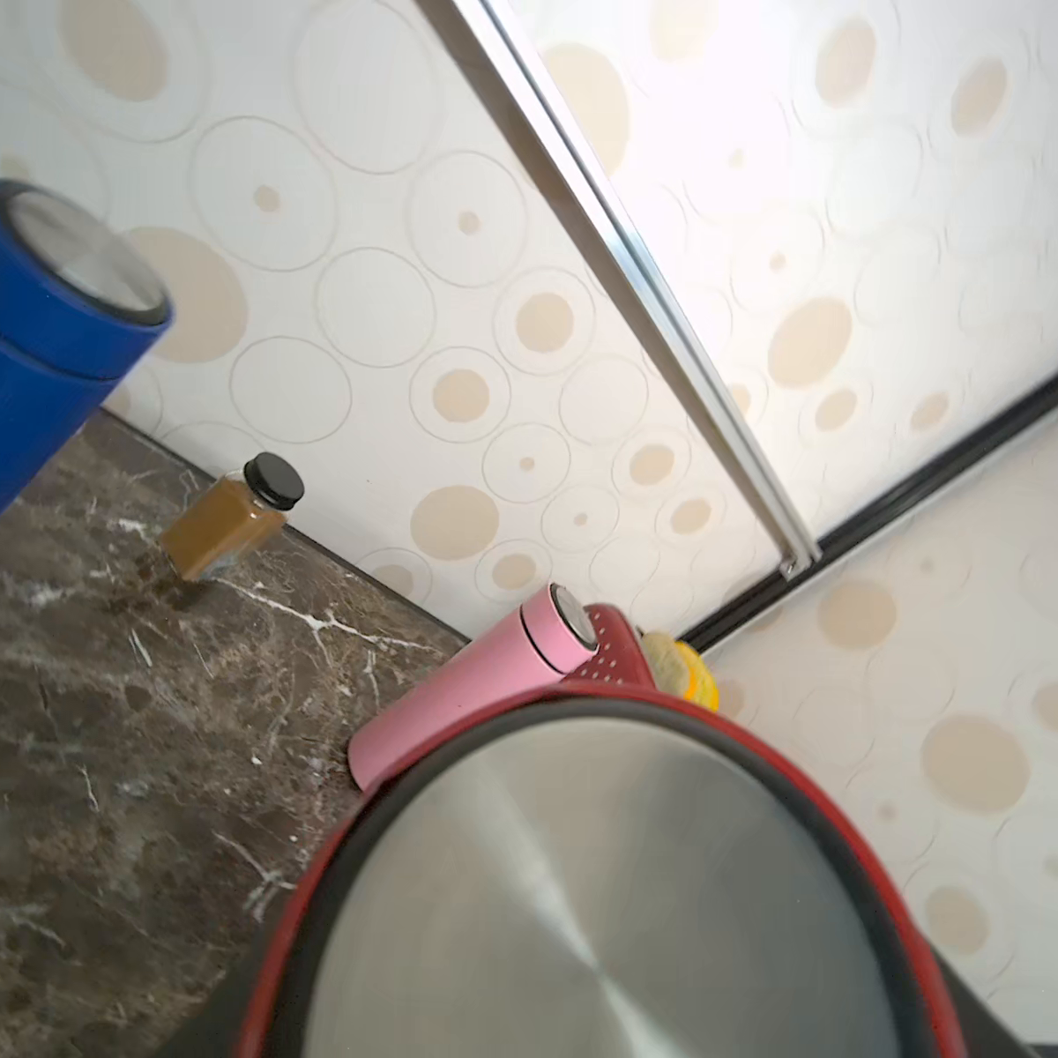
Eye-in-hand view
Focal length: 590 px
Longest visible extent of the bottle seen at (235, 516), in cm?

11.2 centimeters.

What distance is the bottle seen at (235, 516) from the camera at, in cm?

43.7 centimeters.

